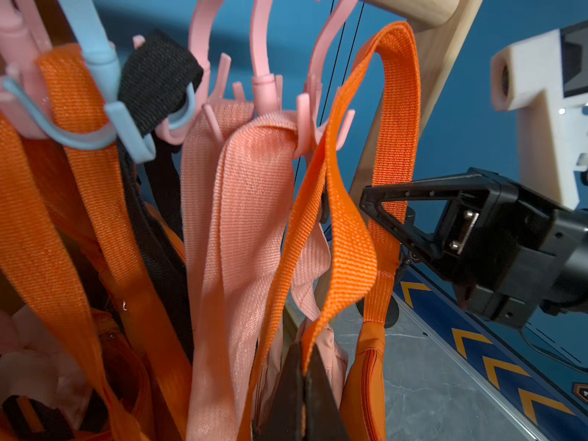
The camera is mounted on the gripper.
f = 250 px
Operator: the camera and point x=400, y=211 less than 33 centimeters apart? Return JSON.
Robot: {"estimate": true}
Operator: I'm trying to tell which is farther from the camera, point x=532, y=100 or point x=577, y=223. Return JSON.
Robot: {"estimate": "point x=532, y=100"}
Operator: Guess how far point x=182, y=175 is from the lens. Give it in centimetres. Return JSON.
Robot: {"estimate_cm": 13.3}
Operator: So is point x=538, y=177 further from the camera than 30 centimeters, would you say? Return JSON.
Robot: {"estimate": false}
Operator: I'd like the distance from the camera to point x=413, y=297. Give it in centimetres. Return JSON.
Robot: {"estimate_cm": 71.6}
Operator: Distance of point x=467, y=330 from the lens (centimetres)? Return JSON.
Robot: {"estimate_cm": 61.9}
